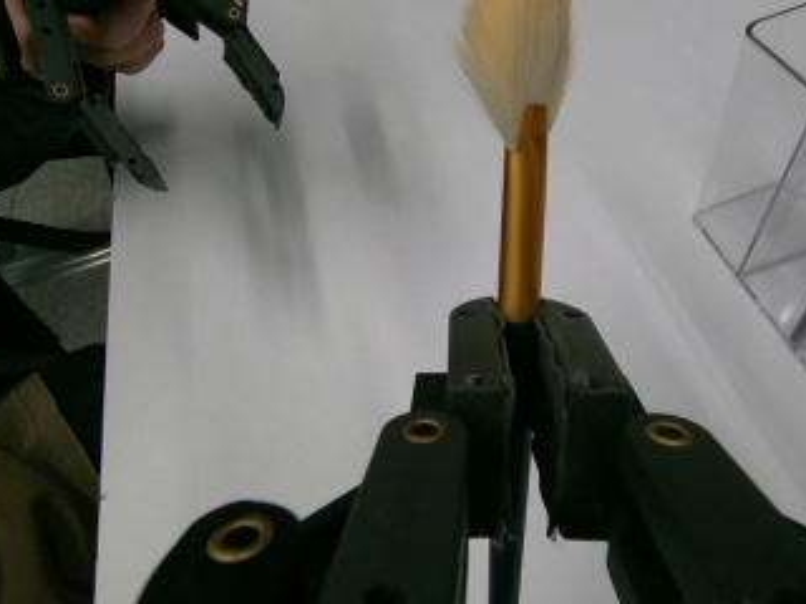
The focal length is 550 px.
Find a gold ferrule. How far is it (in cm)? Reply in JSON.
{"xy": [525, 157], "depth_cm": 9.0}
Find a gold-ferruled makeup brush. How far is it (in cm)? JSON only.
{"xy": [515, 44], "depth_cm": 8.6}
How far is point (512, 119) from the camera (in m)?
0.089
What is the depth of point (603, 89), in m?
0.333
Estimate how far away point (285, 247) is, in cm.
30.7
